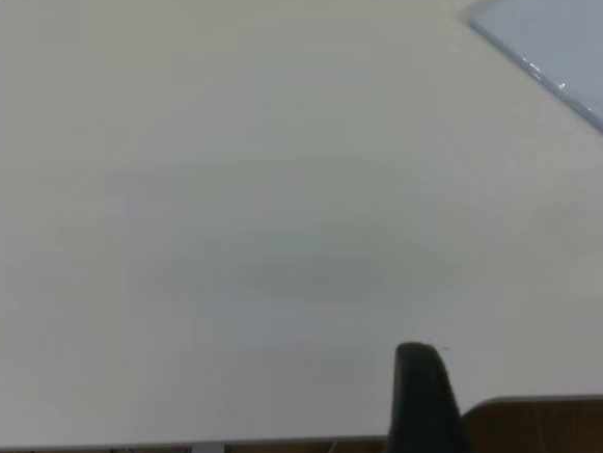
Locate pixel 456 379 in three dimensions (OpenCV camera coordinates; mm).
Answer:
(115, 114, 470)

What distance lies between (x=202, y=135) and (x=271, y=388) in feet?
0.784

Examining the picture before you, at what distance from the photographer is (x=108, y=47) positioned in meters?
0.632

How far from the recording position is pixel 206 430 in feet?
1.510

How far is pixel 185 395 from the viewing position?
47.2 cm

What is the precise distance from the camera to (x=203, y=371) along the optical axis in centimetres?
47.9

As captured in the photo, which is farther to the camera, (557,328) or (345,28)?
(345,28)

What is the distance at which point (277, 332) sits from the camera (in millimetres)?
490

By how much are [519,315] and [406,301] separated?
8.7 cm

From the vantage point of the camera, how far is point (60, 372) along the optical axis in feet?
1.583

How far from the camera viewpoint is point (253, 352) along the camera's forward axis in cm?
48.4

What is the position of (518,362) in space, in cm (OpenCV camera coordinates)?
(16.2, 10.2, 47.4)

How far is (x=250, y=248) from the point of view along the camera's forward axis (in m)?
0.524

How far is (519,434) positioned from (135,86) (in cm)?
94.2

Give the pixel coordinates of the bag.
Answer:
(574, 48)

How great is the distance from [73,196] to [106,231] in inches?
1.85
